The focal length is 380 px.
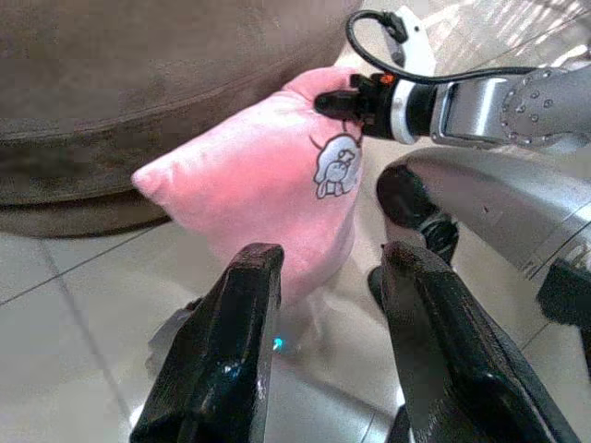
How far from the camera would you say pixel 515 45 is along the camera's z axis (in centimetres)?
101.6

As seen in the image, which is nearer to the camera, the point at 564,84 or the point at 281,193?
the point at 564,84

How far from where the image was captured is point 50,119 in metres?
0.328

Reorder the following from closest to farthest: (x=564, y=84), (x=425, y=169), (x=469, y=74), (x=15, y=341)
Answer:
(x=564, y=84)
(x=469, y=74)
(x=425, y=169)
(x=15, y=341)

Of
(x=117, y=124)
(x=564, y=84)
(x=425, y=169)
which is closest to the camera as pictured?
(x=564, y=84)

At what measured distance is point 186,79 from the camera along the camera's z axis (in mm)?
361

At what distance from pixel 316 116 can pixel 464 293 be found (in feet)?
1.088

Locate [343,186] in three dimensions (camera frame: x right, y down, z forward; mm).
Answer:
(52, -40, 427)

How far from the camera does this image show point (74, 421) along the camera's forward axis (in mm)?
548

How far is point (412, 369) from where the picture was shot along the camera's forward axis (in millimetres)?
78

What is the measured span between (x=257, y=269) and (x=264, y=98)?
14.72 inches

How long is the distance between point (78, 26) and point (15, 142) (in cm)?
11.7

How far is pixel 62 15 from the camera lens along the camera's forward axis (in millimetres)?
317

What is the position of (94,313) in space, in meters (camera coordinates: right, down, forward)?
(-0.325, 0.145, 0.601)

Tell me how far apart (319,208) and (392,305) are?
342mm

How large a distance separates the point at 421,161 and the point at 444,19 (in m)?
0.776

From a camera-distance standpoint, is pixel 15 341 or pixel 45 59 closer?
pixel 45 59

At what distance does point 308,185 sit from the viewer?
402 millimetres

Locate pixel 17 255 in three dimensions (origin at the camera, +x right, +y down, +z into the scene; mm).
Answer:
(-456, 53, 609)

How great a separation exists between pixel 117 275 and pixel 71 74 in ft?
1.268

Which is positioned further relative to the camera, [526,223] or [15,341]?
[15,341]

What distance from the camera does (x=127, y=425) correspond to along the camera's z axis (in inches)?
21.93

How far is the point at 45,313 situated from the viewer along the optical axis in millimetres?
589
